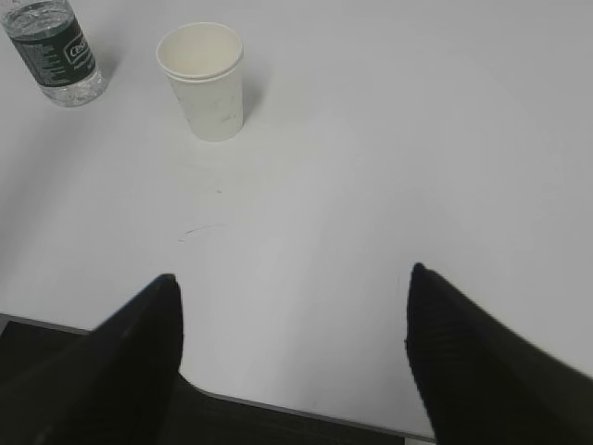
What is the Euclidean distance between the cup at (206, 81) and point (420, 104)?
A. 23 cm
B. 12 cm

A.

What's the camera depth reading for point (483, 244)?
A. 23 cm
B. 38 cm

B.

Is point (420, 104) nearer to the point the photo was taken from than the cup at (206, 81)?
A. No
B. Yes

A.

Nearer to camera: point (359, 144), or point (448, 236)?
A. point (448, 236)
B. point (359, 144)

A.

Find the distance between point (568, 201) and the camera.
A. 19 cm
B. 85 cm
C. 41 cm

C.

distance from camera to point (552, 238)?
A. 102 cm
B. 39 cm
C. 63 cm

B.

